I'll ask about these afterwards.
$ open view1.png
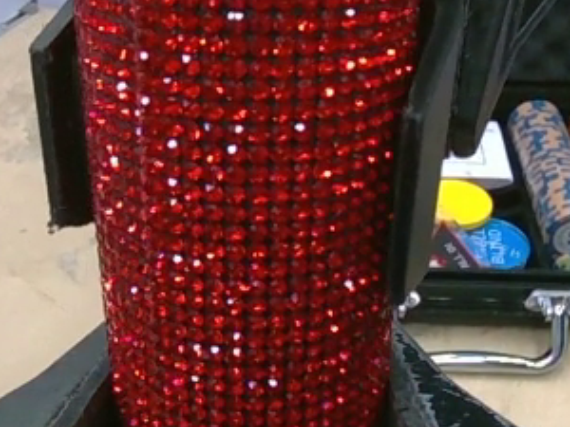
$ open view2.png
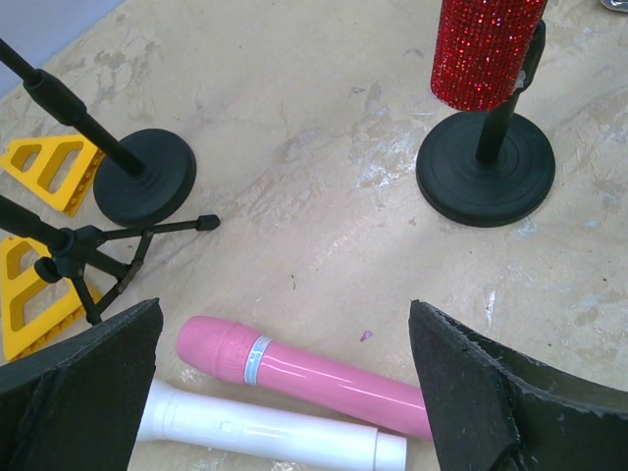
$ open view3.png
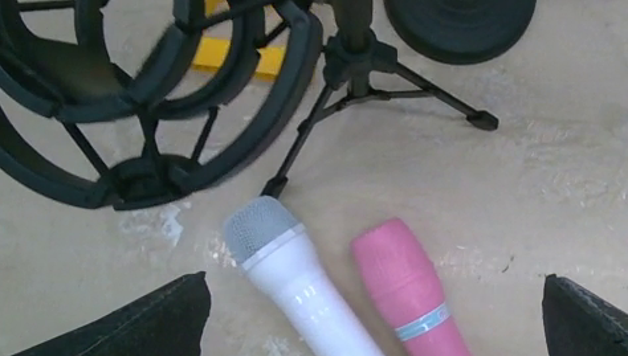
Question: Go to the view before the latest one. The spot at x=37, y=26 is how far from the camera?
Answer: 539 millimeters

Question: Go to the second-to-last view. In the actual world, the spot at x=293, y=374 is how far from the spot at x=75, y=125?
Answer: 261 millimeters

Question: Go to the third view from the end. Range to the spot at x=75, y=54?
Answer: 102 millimeters

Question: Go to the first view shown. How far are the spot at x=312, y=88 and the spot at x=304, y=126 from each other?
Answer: 4 millimeters

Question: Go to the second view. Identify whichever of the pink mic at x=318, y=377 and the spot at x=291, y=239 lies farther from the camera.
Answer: the spot at x=291, y=239

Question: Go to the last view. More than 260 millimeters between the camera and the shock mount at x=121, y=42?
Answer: yes

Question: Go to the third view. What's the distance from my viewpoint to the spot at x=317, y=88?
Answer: 404 millimeters

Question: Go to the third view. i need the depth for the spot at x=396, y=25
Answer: 399 millimeters

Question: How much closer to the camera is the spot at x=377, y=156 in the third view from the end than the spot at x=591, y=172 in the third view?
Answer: 281 millimeters

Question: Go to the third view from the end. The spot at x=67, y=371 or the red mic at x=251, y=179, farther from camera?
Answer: the spot at x=67, y=371

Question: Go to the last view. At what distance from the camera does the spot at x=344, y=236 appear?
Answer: 385 millimeters

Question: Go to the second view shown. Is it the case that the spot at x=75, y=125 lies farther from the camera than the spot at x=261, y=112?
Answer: no

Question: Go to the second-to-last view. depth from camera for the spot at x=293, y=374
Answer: 298 millimeters

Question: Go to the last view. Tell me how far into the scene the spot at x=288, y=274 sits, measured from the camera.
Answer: 342 millimeters

